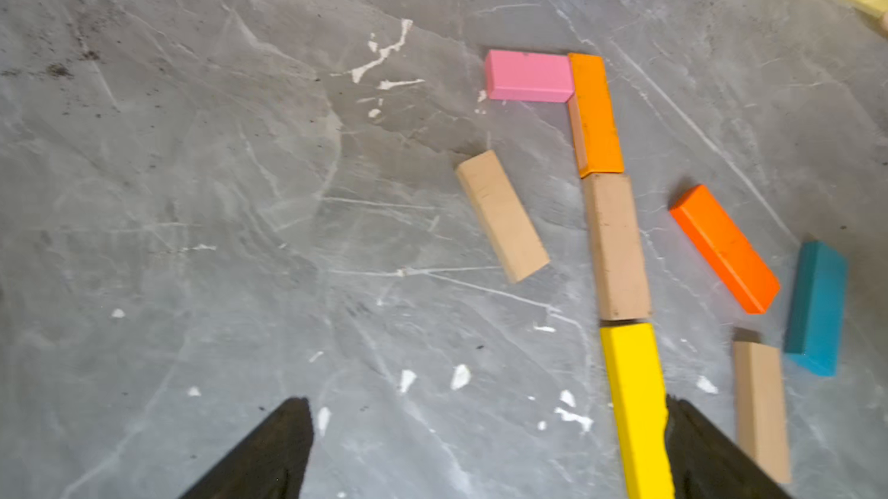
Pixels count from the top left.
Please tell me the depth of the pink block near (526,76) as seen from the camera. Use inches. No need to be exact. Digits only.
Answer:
11
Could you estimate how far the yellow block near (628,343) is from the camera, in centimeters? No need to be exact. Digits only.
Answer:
24
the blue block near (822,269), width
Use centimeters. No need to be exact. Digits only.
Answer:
4
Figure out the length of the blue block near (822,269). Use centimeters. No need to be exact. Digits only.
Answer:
9
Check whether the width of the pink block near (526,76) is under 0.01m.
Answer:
nope
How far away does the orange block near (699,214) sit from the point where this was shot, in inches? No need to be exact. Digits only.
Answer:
11
